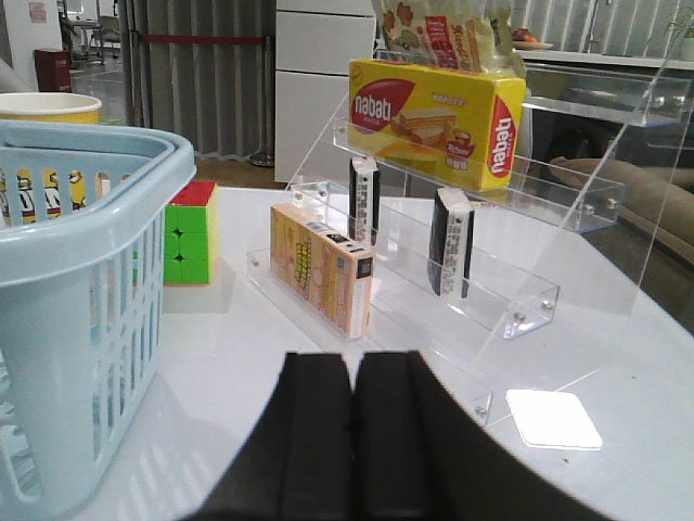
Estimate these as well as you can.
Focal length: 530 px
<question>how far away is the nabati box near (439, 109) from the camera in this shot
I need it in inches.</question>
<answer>18.2 in</answer>
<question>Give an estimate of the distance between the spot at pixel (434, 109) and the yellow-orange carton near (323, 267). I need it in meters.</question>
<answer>0.172 m</answer>
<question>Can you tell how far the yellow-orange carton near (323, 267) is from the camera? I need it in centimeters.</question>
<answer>49.5 cm</answer>
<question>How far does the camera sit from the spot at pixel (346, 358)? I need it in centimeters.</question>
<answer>46.3 cm</answer>
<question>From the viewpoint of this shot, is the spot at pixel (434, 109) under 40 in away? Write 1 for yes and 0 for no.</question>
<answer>1</answer>
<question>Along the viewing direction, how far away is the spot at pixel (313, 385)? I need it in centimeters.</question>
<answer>9.7 cm</answer>
